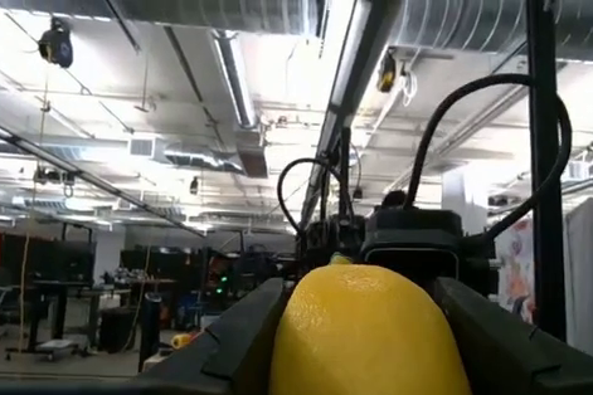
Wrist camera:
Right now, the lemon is 3.9 cm from the gripper tips.
